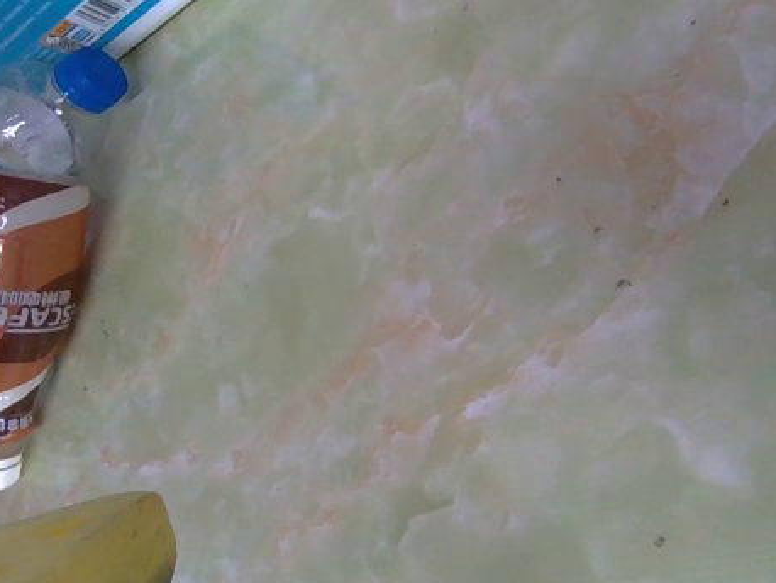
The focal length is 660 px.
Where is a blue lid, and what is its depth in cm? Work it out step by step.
Pixel: (90, 75)
Edges: (70, 100), (113, 57)
Size in pixels = √((113 - 70)² + (100 - 57)²) = 61 px
True size ≈ 3.1 cm
Distance = focal length × true size / size in pixels = 660 × 3.1 / 61 = 33.5 cm
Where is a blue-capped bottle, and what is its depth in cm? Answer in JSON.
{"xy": [33, 114], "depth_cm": 34.5}
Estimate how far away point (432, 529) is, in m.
0.21
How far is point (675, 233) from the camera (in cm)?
19.2
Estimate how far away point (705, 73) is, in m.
0.20
